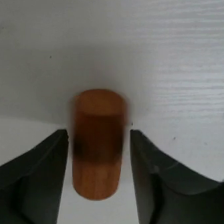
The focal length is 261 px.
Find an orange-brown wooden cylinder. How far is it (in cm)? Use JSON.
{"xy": [98, 159], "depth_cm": 15.0}
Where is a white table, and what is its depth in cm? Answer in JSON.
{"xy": [211, 36], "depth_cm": 13.0}
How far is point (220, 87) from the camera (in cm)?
14.4
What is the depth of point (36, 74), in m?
0.143
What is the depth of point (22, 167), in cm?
9.6
